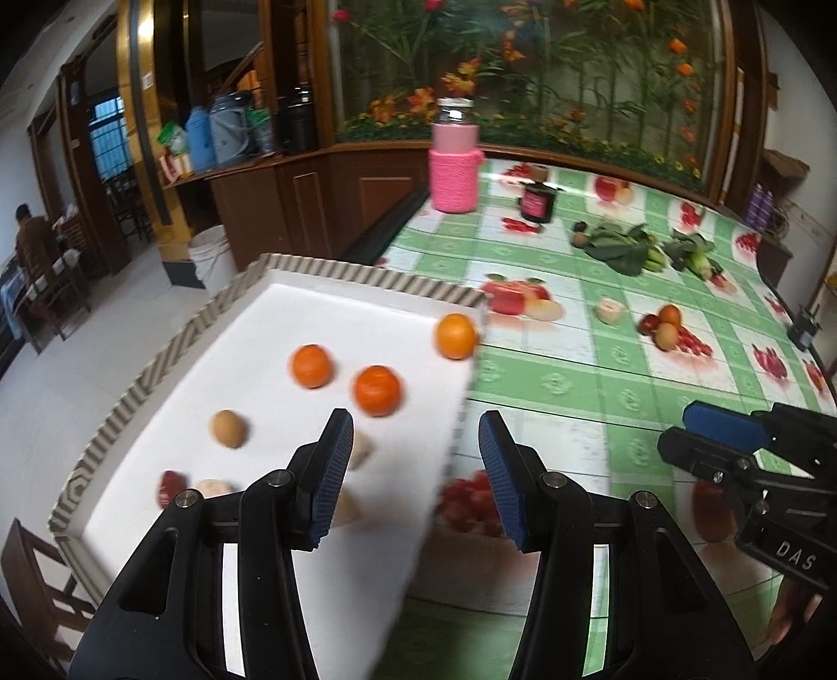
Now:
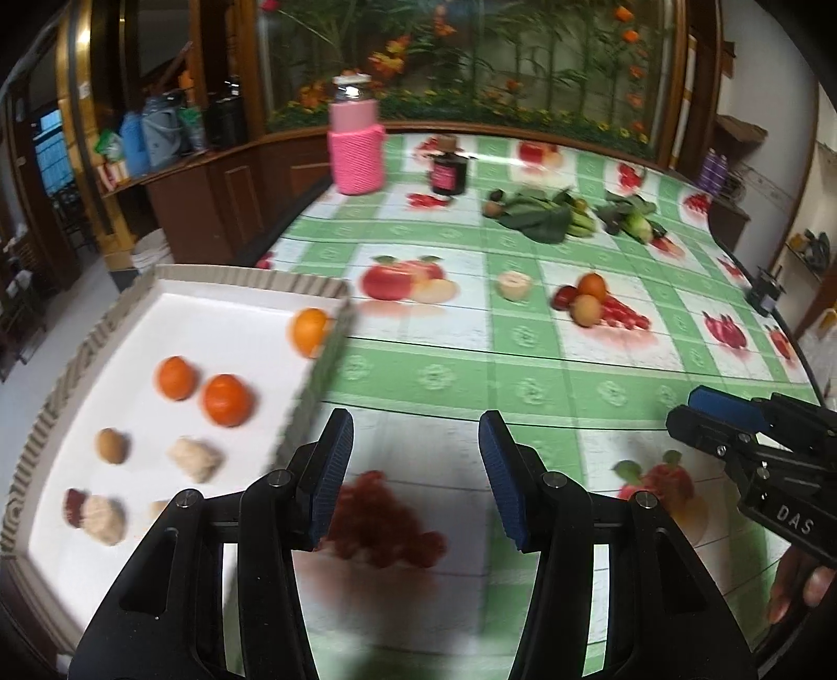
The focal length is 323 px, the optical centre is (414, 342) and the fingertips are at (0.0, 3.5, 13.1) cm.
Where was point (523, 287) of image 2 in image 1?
[617, 313]
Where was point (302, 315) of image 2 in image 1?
[447, 319]
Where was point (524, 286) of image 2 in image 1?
[617, 312]
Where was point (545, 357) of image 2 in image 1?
[637, 373]
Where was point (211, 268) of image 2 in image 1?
[338, 264]
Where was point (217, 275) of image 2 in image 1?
[346, 272]
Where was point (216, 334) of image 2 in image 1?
[345, 329]
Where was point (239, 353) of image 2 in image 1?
[372, 348]
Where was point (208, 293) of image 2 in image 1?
[331, 288]
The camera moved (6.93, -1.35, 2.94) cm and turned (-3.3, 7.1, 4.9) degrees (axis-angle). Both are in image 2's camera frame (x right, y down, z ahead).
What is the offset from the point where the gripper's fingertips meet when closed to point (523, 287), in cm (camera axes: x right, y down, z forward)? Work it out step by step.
In image 1: (617, 313)
Lens distortion: too large to triangulate
Depth ≈ 26.5 cm
Right of the camera ≈ 9.4 cm
Down from the camera ≈ -4.7 cm
From the fingertips = (right, down, depth) − fingertips = (9.4, -4.7, 26.5) − (0.0, 3.5, 13.1) = (9.4, -8.2, 13.4) cm
Would closing now pinch that exact spot? no
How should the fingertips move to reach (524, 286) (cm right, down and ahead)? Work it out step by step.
In image 1: (617, 312)
Lens distortion: too large to triangulate
Depth ≈ 26.5 cm
Right of the camera ≈ 9.5 cm
Down from the camera ≈ -4.8 cm
From the fingertips = (right, down, depth) − fingertips = (9.5, -4.8, 26.5) − (0.0, 3.5, 13.1) = (9.5, -8.3, 13.4) cm
Would closing now pinch that exact spot? no
